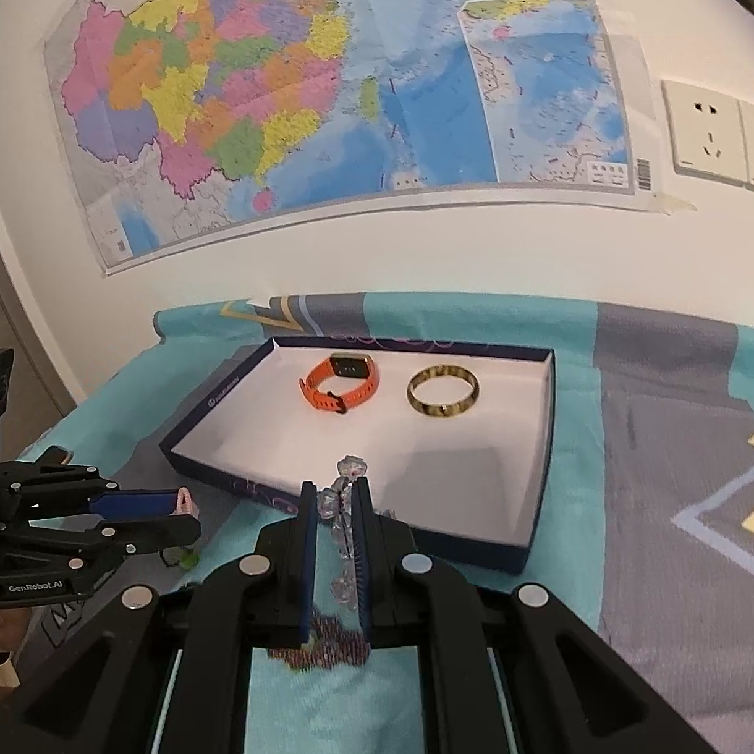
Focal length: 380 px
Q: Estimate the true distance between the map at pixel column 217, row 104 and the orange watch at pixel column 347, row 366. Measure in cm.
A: About 37.0 centimetres apart.
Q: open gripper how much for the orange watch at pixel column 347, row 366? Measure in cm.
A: Somewhere near 6.9 centimetres.
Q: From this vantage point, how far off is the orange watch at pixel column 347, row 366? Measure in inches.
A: Roughly 14.1 inches from the viewpoint.
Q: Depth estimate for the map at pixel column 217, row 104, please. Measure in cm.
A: 35.0 centimetres or so.
